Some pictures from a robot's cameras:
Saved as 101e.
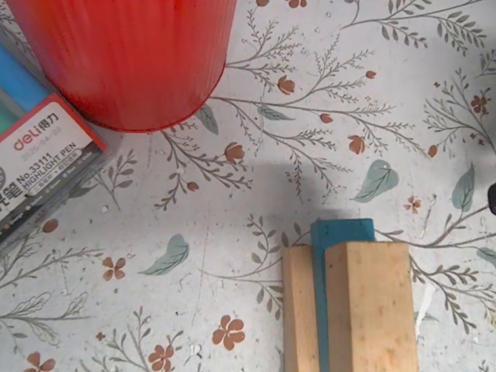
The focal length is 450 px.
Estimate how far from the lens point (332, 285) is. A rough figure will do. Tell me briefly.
21 cm, roughly.
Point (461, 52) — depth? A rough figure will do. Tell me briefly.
It's 31 cm away.
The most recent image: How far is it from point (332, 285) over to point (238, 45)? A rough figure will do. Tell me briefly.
Looks like 15 cm.
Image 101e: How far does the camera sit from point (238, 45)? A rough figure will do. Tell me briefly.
Maybe 28 cm.
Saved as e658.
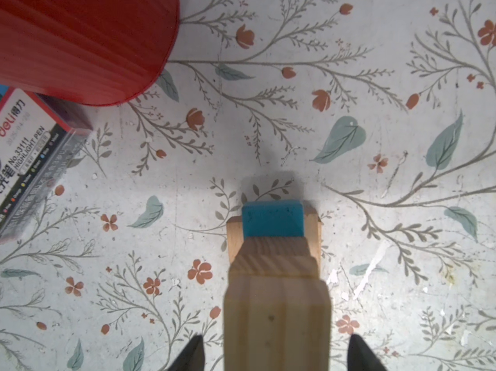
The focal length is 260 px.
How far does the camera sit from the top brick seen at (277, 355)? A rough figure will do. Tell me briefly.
Close to 7 cm.
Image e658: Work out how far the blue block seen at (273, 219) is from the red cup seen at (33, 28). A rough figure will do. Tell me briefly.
That's roughly 11 cm.
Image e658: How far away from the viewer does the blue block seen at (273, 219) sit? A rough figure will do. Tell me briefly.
Close to 12 cm.
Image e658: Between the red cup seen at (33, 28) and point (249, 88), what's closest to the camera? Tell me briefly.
The red cup seen at (33, 28) is nearer.
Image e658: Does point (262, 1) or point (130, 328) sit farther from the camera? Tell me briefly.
Probably point (130, 328).
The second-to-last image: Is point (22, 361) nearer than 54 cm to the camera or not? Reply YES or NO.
YES
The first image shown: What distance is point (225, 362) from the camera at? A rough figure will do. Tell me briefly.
24 cm or so.
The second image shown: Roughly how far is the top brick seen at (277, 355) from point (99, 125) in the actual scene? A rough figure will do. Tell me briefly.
My estimate is 17 cm.
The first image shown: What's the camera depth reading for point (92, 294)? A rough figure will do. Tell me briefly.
It's about 24 cm away.
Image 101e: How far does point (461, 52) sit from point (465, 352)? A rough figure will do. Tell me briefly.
Just about 19 cm.
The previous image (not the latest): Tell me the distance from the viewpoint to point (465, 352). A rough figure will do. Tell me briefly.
Approximately 26 cm.
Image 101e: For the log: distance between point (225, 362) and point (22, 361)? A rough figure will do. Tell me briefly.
10 cm or so.
